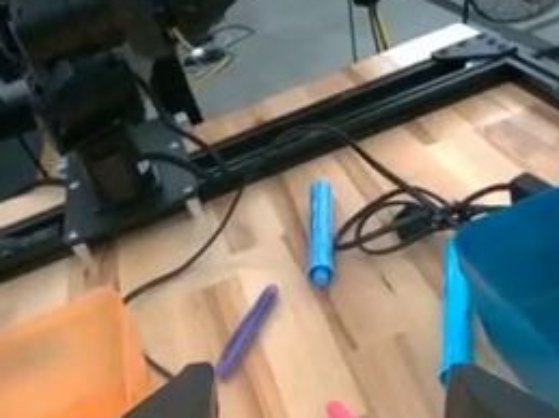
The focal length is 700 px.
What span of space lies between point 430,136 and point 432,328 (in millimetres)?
247

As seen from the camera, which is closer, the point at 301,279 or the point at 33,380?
the point at 33,380

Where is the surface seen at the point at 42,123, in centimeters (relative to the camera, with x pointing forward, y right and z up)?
(58.0, -19.5, 6.9)

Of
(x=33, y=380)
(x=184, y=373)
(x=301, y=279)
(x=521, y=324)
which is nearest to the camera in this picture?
(x=184, y=373)

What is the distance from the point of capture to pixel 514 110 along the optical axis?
23.94 inches

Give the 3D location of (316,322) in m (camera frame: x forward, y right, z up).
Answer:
(0.451, 0.024, -0.074)

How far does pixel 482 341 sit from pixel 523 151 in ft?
0.703

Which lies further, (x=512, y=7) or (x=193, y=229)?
(x=512, y=7)

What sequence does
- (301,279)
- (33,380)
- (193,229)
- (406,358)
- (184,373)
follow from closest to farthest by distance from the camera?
(184,373)
(406,358)
(33,380)
(301,279)
(193,229)

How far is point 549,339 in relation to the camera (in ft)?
1.244

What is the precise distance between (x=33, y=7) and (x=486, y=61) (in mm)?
407

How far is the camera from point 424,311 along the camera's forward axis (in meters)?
0.428

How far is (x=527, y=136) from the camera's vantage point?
56.8cm

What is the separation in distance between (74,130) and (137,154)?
0.060 metres

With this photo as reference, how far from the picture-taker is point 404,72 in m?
0.708

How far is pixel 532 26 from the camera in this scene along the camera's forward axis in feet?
9.618

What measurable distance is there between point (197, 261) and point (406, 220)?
0.554 feet

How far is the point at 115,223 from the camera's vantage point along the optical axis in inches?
23.90

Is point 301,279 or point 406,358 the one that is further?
point 301,279

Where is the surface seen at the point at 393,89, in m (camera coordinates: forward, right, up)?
(0.699, 0.111, 0.115)

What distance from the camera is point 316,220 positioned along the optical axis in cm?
53.0

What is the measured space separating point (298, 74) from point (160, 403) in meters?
3.202

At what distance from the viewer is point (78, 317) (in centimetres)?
42.8
